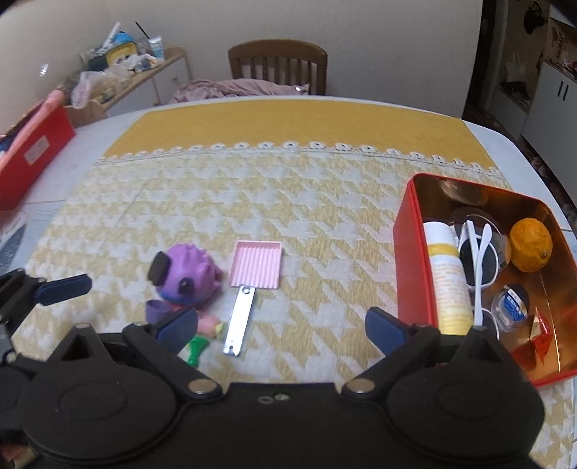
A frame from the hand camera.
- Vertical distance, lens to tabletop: 20 cm
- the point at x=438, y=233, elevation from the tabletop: 5 cm
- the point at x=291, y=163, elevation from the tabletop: 0 cm
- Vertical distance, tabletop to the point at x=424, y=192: 4 cm
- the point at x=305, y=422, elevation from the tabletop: 14 cm
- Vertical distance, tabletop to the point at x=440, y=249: 5 cm
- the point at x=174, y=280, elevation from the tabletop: 4 cm
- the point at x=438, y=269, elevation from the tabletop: 5 cm
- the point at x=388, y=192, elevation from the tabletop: 0 cm
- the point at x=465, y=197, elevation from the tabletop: 4 cm
